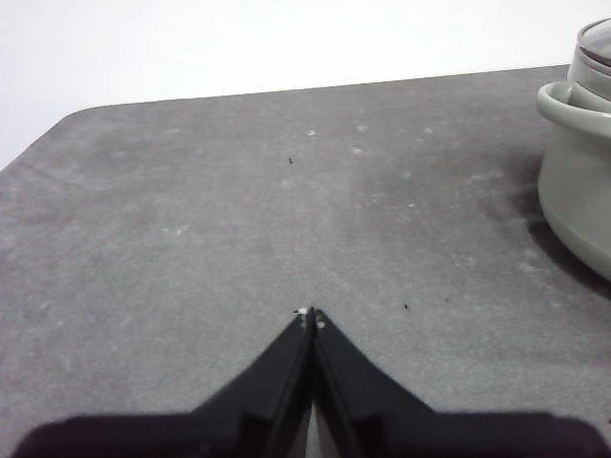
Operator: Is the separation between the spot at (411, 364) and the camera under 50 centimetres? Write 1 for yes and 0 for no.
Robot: 1
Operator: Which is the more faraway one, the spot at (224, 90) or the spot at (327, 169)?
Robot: spot at (224, 90)
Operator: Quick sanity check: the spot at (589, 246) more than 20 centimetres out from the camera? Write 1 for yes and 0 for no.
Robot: 1
